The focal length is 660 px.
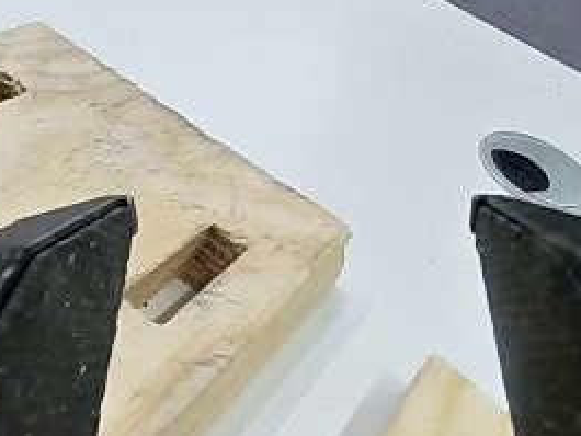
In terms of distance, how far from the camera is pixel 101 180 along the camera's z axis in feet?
0.618

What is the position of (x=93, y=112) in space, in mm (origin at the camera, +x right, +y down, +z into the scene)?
(-62, -33, 208)

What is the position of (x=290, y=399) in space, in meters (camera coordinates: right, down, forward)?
(0.000, 0.050, 0.187)

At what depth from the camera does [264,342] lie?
0.576 feet

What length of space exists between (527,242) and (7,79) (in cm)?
18.2

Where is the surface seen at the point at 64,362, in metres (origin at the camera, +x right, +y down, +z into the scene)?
(-0.026, 0.017, 0.080)

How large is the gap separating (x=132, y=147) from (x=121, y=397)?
0.273ft

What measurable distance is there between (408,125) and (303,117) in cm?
5.2

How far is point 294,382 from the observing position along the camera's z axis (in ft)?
0.625

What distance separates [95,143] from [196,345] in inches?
2.96

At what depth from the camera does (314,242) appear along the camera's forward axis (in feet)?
0.633

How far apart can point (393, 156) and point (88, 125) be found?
133 millimetres

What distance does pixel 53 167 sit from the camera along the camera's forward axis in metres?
0.187

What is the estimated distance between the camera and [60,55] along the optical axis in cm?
22.7

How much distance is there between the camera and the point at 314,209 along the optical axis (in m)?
0.202

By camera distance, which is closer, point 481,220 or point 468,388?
point 481,220

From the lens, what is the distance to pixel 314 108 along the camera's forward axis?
29.4 cm

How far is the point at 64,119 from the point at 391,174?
132mm

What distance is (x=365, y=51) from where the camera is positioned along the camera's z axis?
34.5 cm
